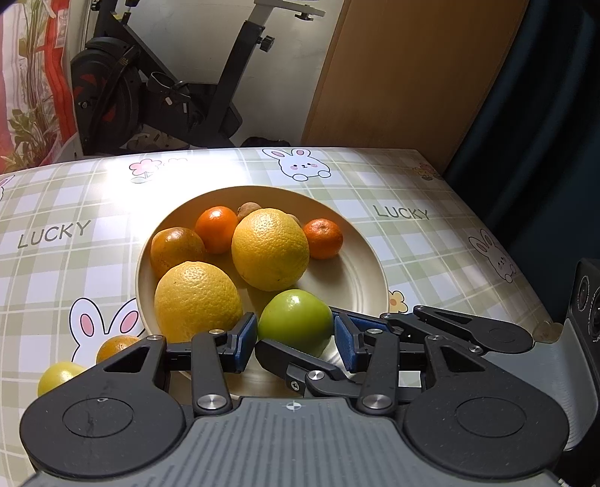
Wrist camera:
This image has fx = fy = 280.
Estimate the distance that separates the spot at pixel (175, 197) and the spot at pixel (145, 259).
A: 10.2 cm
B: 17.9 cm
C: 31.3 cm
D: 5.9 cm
A

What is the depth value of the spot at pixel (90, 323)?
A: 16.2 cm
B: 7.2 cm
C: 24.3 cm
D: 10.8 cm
A

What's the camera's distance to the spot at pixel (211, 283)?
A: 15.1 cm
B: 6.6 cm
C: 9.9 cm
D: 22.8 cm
A

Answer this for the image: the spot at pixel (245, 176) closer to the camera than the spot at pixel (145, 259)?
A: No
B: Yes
A

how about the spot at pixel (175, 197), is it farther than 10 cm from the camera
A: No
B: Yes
B

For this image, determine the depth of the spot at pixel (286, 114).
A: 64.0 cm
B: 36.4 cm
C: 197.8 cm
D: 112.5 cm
D

